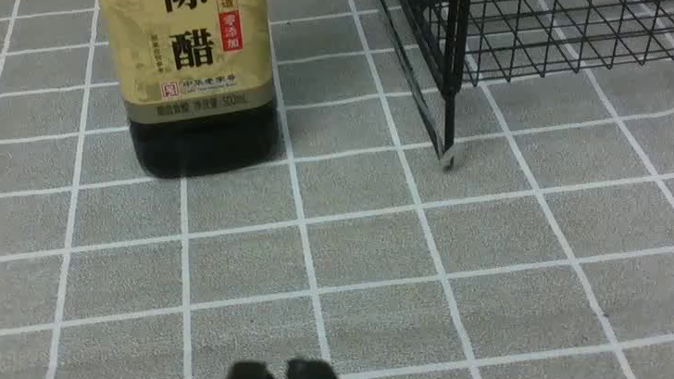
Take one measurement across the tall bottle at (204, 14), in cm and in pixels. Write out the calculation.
True size ≈ 6.3 cm
Edge pixels: (103, 25), (265, 9)
Size in the image = √((265 - 103)² + (25 - 9)²) = 163 px
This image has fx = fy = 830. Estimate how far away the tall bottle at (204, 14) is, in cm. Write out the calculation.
Depth = focal length · true size / size in the image = 830 · 6.3 / 163 = 32.1 cm
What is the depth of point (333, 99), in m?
0.401
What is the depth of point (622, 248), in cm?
31.6
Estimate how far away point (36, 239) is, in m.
0.345
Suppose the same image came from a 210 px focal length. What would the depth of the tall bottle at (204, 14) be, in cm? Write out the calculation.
Depth = focal length · true size / size in the image = 210 · 6.3 / 163 = 8.1 cm
